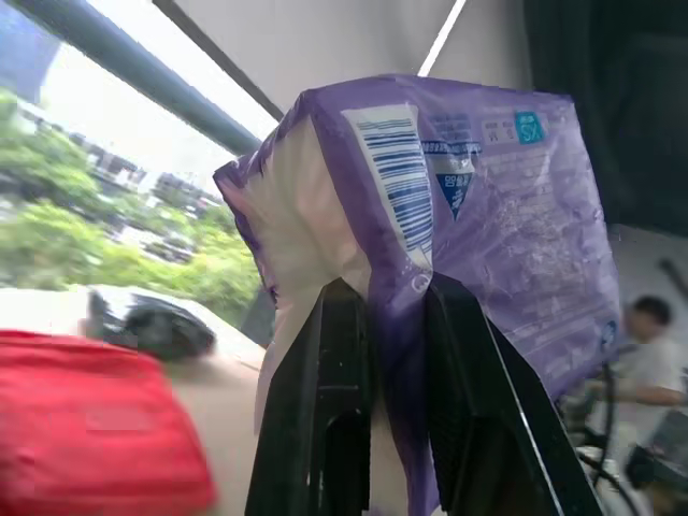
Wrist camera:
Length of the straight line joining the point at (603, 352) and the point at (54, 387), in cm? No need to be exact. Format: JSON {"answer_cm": 43}
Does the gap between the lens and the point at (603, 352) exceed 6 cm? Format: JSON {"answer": true}
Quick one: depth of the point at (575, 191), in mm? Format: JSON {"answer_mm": 142}
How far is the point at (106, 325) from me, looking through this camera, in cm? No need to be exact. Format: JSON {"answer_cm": 54}
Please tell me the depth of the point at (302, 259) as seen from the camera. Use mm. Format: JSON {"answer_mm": 106}
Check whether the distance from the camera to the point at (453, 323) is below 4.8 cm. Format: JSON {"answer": false}
